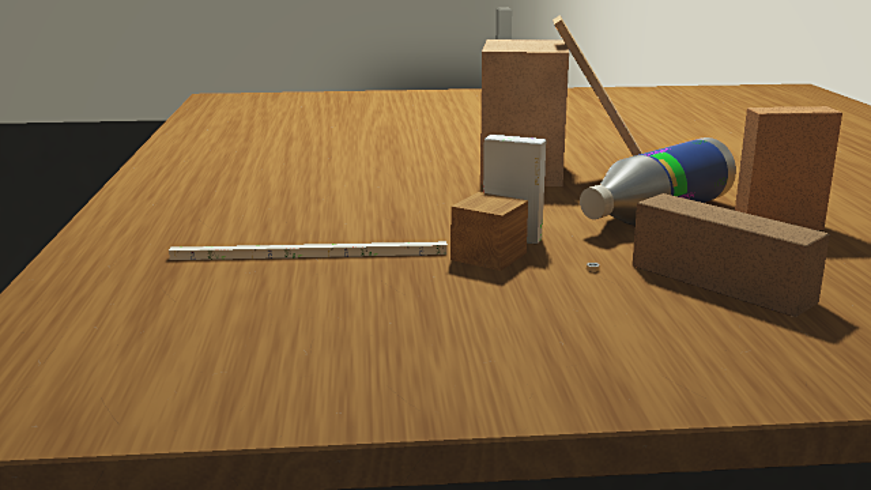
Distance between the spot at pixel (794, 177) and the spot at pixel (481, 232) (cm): 30.9 centimetres
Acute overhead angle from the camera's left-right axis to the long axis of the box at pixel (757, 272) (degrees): 47 degrees
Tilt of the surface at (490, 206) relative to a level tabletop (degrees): 1 degree
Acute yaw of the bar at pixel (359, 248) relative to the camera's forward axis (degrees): 87 degrees
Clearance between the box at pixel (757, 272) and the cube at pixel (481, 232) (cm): 9.3 centimetres
